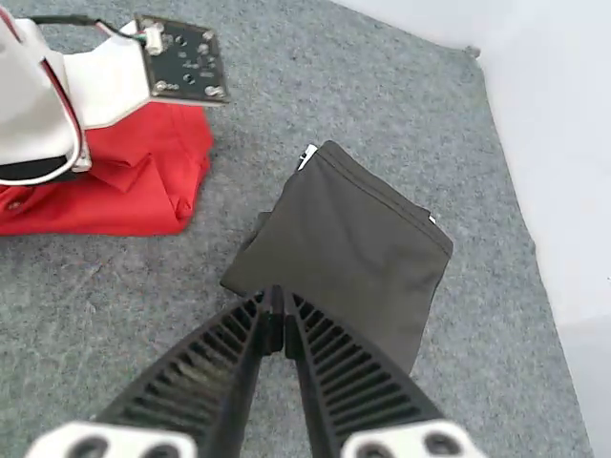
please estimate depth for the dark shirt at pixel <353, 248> Around 353 mm
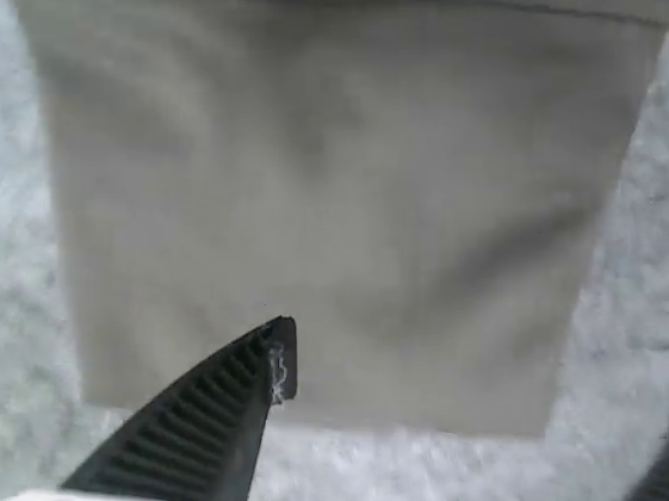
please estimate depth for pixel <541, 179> Around 171 mm
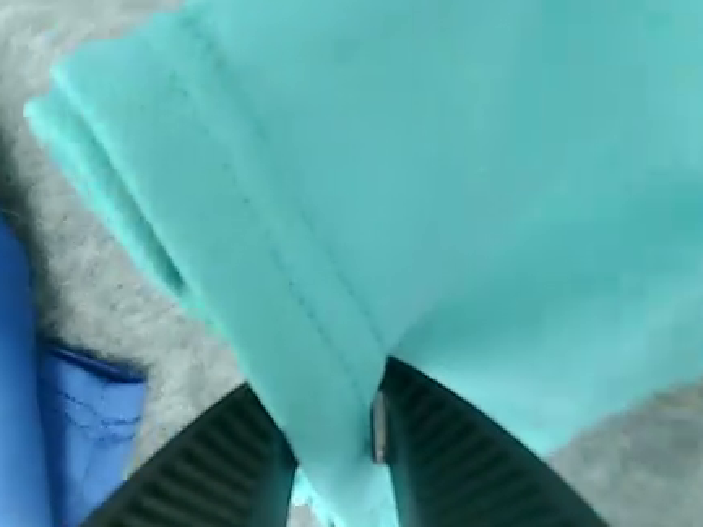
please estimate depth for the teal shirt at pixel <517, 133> Around 147 mm
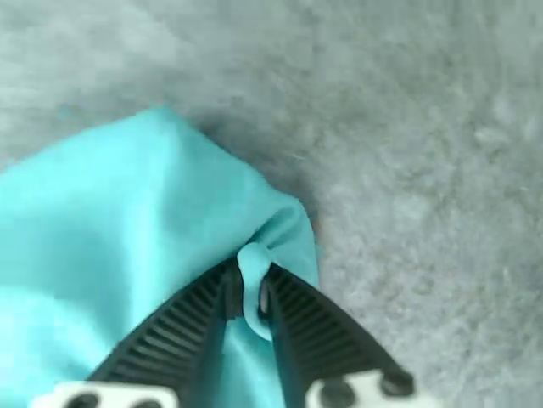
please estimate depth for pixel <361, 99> Around 147 mm
